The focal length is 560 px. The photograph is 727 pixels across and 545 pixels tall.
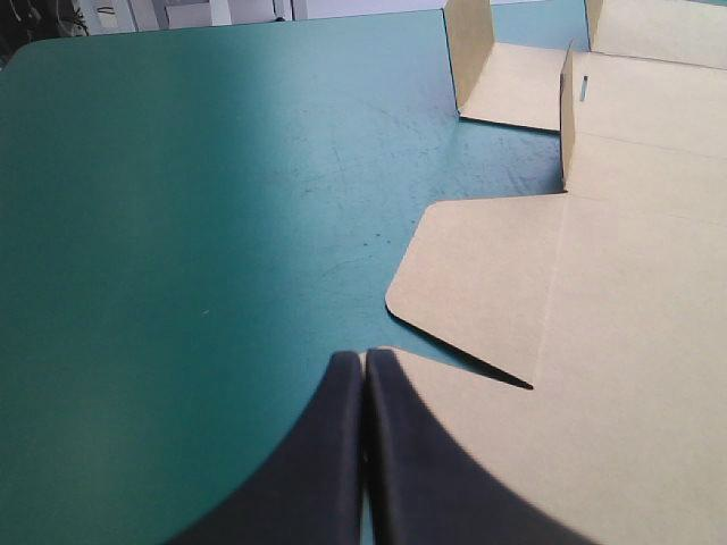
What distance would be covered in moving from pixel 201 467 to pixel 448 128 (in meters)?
0.358

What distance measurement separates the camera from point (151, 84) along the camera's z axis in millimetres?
592

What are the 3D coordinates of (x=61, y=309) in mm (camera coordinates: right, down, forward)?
(-190, 42, 363)

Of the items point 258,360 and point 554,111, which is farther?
point 554,111

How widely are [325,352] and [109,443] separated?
0.402 feet

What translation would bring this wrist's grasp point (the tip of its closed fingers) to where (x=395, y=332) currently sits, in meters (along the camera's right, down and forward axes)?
(0.021, 0.022, 0.224)

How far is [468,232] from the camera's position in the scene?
41.0 centimetres

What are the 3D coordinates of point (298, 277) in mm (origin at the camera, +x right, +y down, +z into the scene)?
(-41, 22, 380)

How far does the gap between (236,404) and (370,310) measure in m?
0.100

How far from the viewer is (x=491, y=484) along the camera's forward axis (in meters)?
0.070

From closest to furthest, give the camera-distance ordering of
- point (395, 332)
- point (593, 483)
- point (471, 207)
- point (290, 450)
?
point (290, 450) < point (593, 483) < point (395, 332) < point (471, 207)

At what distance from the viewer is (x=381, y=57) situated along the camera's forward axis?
63.3 centimetres

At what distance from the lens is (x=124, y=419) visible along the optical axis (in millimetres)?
304

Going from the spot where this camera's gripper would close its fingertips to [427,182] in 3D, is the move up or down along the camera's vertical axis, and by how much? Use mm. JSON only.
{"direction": "up", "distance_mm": 83}

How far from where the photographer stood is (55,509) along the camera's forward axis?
0.270 metres

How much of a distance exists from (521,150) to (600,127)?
8.2 centimetres

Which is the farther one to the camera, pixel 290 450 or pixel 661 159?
pixel 661 159

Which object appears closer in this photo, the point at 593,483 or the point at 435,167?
the point at 593,483

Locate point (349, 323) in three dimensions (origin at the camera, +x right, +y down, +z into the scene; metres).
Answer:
(-0.006, 0.049, 0.350)

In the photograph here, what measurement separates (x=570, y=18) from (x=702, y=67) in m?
0.172

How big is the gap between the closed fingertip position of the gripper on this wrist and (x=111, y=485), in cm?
21.8

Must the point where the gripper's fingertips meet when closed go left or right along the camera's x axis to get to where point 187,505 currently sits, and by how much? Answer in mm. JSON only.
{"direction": "left", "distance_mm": 83}

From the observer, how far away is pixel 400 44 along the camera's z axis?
2.147 ft

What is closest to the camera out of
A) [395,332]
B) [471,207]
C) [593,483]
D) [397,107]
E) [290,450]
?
[290,450]

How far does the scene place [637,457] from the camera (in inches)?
11.14

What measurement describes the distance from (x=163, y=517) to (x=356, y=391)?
0.717 feet

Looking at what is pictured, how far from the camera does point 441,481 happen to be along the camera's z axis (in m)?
0.070
